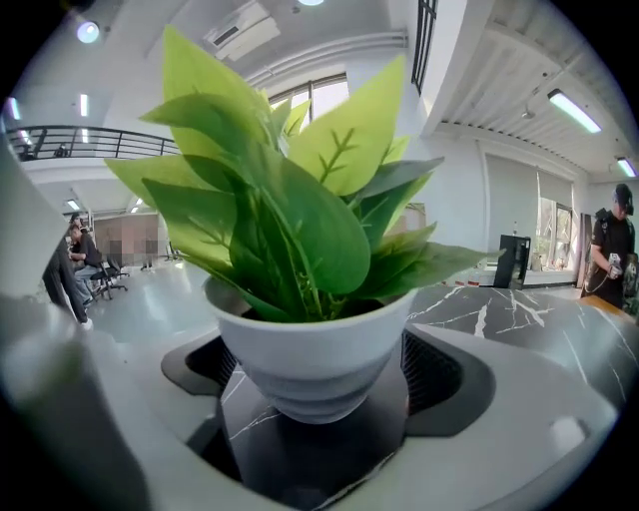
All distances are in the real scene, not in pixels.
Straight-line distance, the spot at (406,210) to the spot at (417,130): 1.4 m.
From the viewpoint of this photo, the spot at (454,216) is 1.9 m away.
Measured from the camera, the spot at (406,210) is 2.1 m away.
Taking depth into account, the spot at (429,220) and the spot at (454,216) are 0.4 m apart.
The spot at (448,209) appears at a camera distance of 1.9 m.
